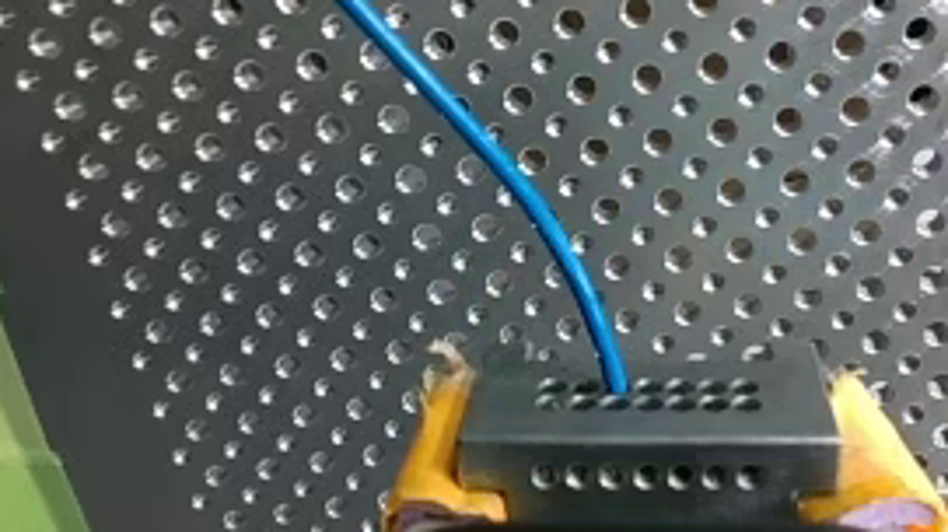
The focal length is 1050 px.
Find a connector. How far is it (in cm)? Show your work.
Position in the image: (652, 411)
Edge pixels: (459, 452), (833, 429)
Apparent size = √((833 − 459)² + (452 − 429)²) = 375 px
True size ≈ 4.3 cm
Distance = focal length × true size ÷ apparent size = 1050 × 4.3 ÷ 375 = 12.0 cm
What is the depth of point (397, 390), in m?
0.37
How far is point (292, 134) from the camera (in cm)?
33.1
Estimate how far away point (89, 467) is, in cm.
38.9
